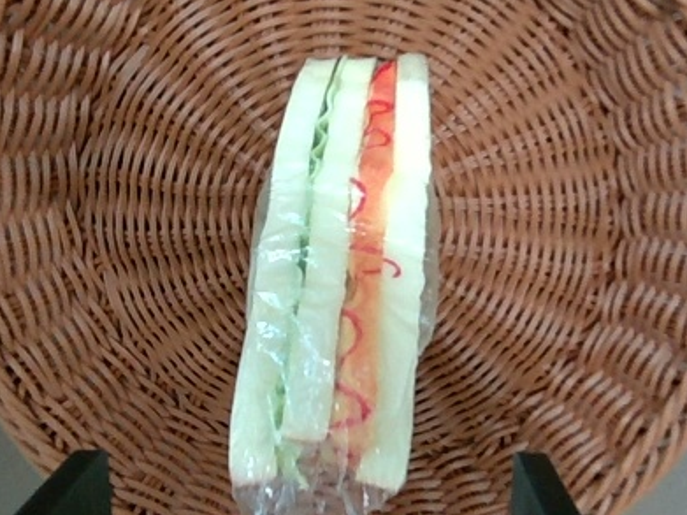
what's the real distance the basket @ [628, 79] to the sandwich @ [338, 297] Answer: 0.14 m.
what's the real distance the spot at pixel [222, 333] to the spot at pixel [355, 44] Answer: 0.13 m.
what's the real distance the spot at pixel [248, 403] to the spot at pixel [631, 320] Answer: 0.16 m.
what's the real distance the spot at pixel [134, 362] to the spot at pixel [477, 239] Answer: 0.15 m.
